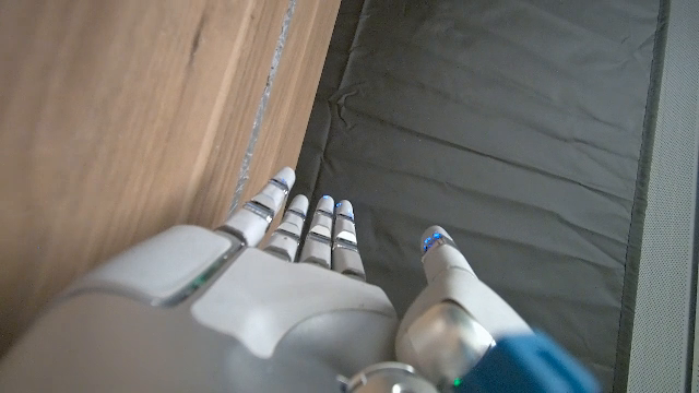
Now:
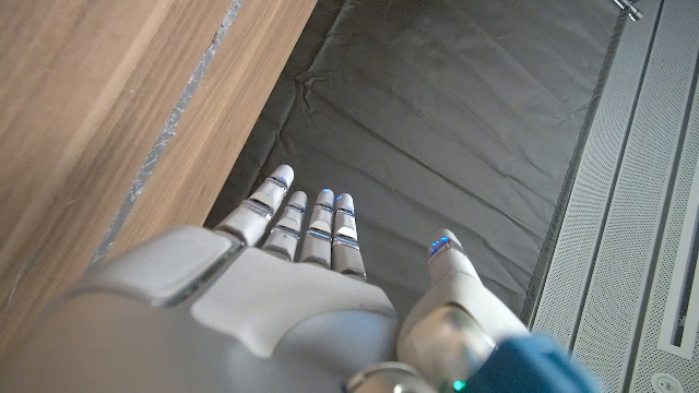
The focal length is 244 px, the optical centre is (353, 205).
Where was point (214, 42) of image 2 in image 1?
[268, 84]
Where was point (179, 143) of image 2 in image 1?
[250, 185]
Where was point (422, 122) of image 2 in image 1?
[461, 108]
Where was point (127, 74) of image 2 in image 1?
[213, 132]
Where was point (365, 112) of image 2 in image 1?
[401, 114]
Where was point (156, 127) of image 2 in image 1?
[235, 174]
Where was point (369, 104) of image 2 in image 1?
[404, 104]
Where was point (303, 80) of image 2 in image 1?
[335, 99]
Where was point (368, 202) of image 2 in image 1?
[421, 201]
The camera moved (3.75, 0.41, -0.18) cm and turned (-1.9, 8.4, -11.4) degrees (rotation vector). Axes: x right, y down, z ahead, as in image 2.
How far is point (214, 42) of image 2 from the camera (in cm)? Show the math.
In image 1: (268, 84)
Lens distortion: small, but non-square pixels can throw off triangulation
Depth ~ 25.0 cm
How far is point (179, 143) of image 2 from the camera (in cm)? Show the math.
In image 1: (250, 185)
Lens distortion: small
With the camera's turn undone = (250, 185) rotated by (1.9, -8.4, 11.4) degrees = (212, 150)
Disparity in x = 212 - 179 = 33 px
Pixels from centre = 212 - 353 = -141 px
Depth = (focal length * move right - pixels from centre * move ahead) / disparity = (244 * 3.75 - (-141) * (-0.18)) / 33 = (915 - 25.38) / 33 = 889.62 / 33 = 27.0 cm
